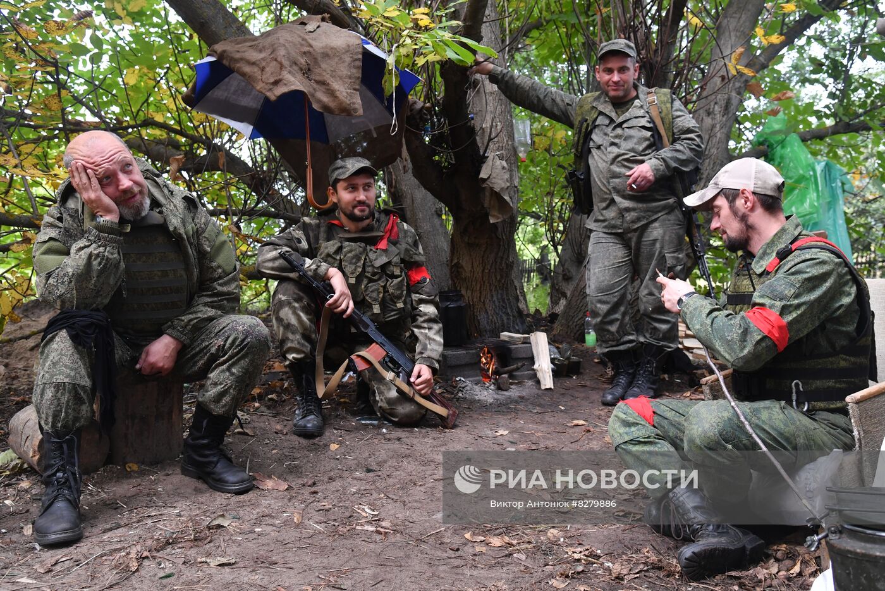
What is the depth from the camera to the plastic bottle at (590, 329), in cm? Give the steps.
Opposite edges: (588, 311), (591, 347)
Real size across the line of sight ≈ 34.6 cm
Size in the image = sqrt((591 - 588)^2 + (347 - 311)^2) = 36 px
Focal length ≈ 690 px
Distance from the camera = focal length * real size / size in the image = 690 * 34.6 / 36 = 663.2 cm
